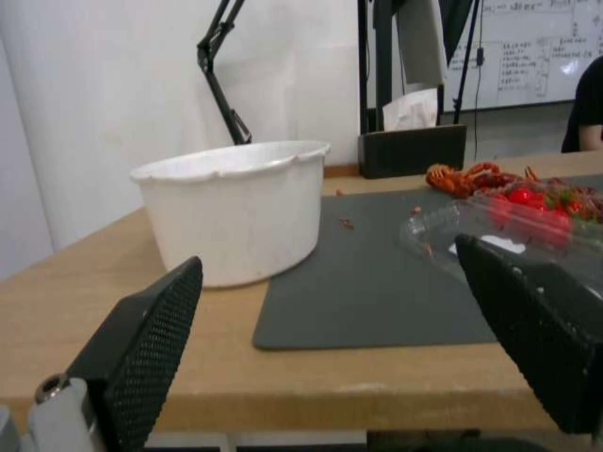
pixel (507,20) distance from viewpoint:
230.2 cm
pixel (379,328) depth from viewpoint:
23.1 cm
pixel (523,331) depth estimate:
8.5 cm
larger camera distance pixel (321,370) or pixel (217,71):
Pixel (217,71)
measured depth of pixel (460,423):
18.0 cm
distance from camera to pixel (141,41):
78.9 cm
